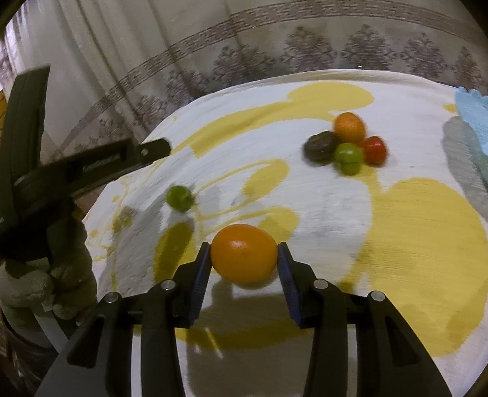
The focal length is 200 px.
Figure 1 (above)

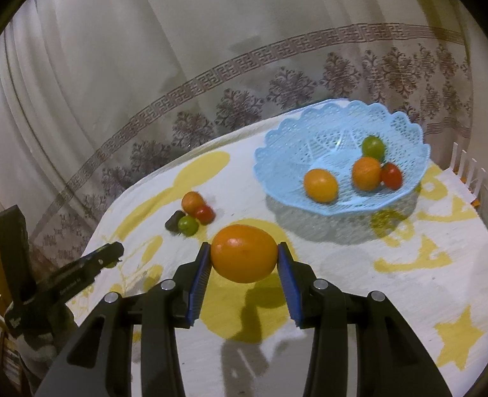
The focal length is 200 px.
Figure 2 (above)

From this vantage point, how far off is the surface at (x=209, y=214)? about 28.2 centimeters
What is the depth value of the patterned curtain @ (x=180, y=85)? about 44.2 centimeters
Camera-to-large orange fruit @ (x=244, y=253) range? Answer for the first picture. about 10.7 centimeters
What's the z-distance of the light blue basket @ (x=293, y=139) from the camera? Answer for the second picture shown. about 27.8 centimeters
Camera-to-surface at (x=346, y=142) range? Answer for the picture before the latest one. about 17.6 centimeters
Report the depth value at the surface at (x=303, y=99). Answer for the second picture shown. about 47.5 centimeters
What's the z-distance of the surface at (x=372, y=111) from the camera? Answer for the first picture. about 20.8 centimeters
